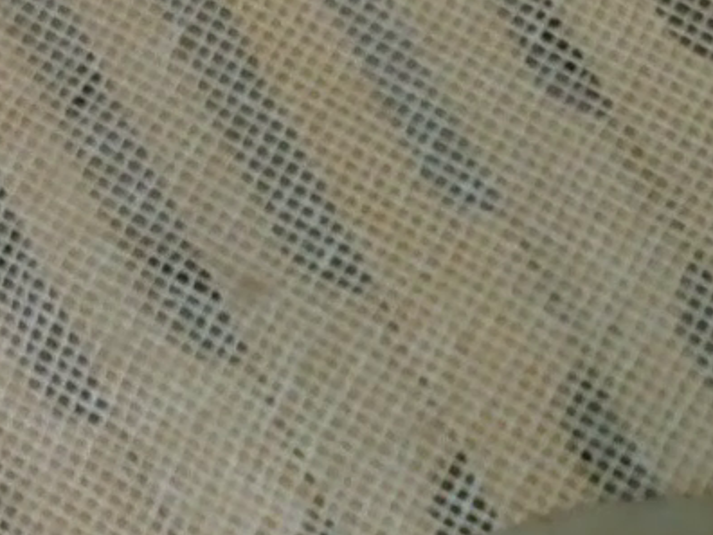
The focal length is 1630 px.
Looking at this photo, what's the depth of the spot at [469, 128]? -> Roughly 0.147 m
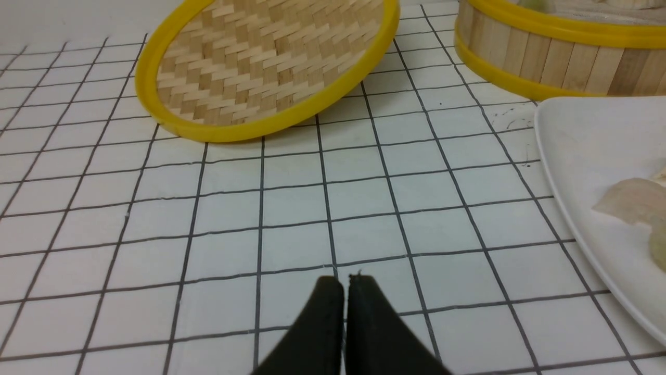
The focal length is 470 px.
Looking at this photo, what's the depth of the plate located at [577, 150]? -> Roughly 0.351 m
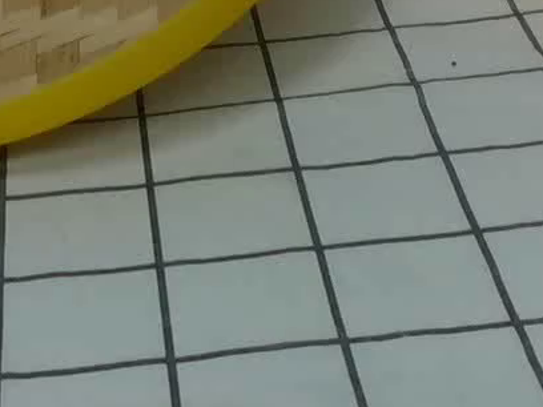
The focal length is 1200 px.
Looking at this photo, what's the depth of the spot at [533, 373]? -> Roughly 0.316 m
